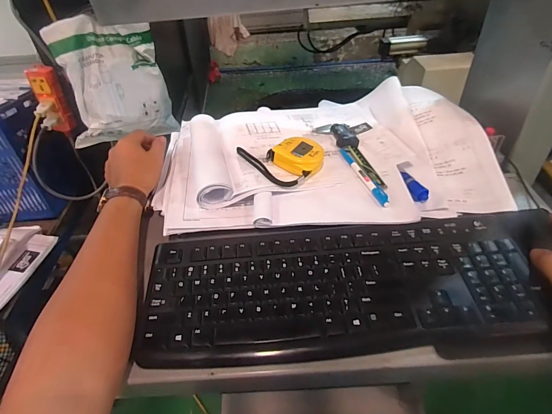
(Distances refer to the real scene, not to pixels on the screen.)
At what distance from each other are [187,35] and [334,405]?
237.5 centimetres

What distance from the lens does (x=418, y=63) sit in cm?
145.1

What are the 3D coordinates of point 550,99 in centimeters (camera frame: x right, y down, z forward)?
(38.7, -15.4, 48.0)

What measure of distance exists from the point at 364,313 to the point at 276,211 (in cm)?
17.0

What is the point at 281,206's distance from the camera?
1.505 ft

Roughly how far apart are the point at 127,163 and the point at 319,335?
1.144ft

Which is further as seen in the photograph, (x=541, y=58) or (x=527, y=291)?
(x=541, y=58)

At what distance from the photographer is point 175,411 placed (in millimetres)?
1256

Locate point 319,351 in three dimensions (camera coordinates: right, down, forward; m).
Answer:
(0.043, 0.145, 0.344)

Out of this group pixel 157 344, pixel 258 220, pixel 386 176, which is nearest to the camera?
pixel 157 344

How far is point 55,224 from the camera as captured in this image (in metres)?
0.914

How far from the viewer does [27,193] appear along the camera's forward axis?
846 mm

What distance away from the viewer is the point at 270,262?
1.320ft

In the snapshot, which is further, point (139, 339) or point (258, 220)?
point (258, 220)

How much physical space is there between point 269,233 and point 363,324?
6.02 inches

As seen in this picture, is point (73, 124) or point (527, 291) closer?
point (527, 291)

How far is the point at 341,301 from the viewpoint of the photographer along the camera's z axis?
0.367 metres

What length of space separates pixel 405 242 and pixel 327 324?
0.474ft

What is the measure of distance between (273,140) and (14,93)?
2.659ft

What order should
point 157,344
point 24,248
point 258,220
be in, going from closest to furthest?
point 157,344 < point 258,220 < point 24,248

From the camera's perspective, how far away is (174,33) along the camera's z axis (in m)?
2.195

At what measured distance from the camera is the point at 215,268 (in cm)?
40.2

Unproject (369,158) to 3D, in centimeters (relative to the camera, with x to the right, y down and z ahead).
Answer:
(14.7, -7.9, 52.7)
